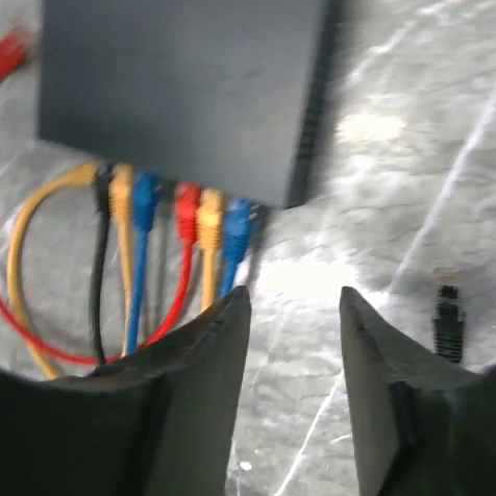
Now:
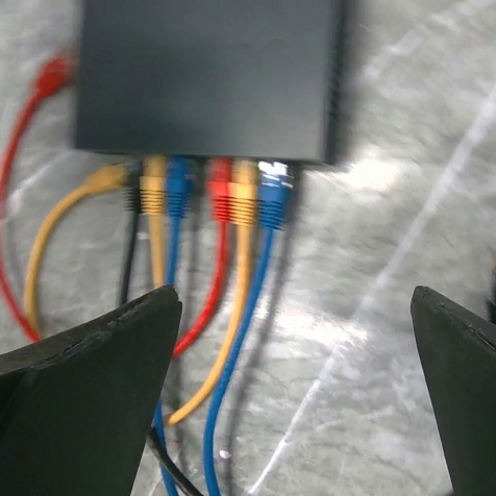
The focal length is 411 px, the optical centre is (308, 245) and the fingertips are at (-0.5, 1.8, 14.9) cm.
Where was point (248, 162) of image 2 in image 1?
[215, 189]
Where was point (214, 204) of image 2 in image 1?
[181, 225]
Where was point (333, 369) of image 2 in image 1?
[341, 386]
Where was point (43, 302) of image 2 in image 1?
[26, 296]
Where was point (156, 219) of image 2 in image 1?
[125, 226]
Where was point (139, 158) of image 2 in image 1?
[107, 164]
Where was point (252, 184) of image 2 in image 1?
[219, 212]
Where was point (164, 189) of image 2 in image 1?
[132, 200]
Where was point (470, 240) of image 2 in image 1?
[475, 253]
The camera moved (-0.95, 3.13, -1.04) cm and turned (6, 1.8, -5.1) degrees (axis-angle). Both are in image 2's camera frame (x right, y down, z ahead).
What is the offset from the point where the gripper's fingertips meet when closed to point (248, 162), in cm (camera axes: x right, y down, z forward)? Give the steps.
In image 1: (215, 189)
Lens distortion: small
Without the rotation = (215, 189) rotated by (-6, -1.8, 5.1) degrees = (206, 224)
Parallax in y = 224 - 162 = 62 px
Pixels from centre = 224 - 245 = -21 px
Depth = (focal length * move down - pixels from centre * move ahead) / parallax = (411 * 3.13 - (-21) * (-1.04)) / 62 = (1286.43 - 21.84) / 62 = 1264.59 / 62 = 20.4 cm
Right of the camera = (x - centre x) * depth / focal length = (248 - 308) * 20.4 / 411 = -3.0 cm
Down from the camera = (y - centre y) * depth / focal length = (162 - 245) * 20.4 / 411 = -4.1 cm
Offset = (right, down, depth) - fingertips = (-3.0, -4.1, 20.4) - (-0.5, 1.8, 14.9) = (-2.5, -5.9, 5.5) cm
Between the fingers? no
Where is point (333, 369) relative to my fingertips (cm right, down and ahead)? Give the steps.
In image 1: (341, 386)
Lens distortion: small
Without the rotation = (341, 386) rotated by (-6, -1.8, 5.1) degrees = (314, 438)
Parallax in y = 438 - 369 = 69 px
Pixels from centre = 438 - 245 = 193 px
Depth = (focal length * move down - pixels from centre * move ahead) / parallax = (411 * 3.13 - 193 * (-1.04)) / 69 = (1286.43 - (-200.72)) / 69 = 1487.15 / 69 = 21.6 cm
Right of the camera = (x - centre x) * depth / focal length = (333 - 308) * 21.6 / 411 = 1.3 cm
Down from the camera = (y - centre y) * depth / focal length = (369 - 245) * 21.6 / 411 = 6.5 cm
Offset = (right, down, depth) - fingertips = (1.3, 6.5, 21.6) - (-0.5, 1.8, 14.9) = (1.8, 4.7, 6.7) cm
Between the fingers? no
